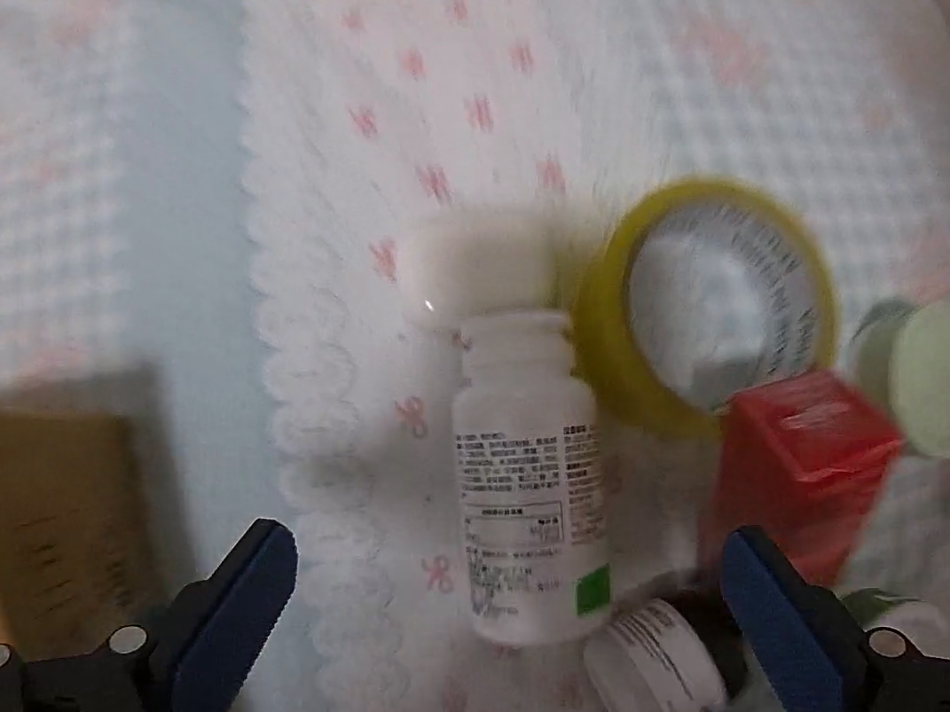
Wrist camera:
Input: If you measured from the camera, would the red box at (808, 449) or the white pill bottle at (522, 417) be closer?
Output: the red box
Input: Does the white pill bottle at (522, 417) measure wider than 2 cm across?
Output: yes
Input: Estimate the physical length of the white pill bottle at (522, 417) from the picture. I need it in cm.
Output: 10.1 cm
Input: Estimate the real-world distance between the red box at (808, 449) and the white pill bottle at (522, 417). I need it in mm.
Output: 79 mm
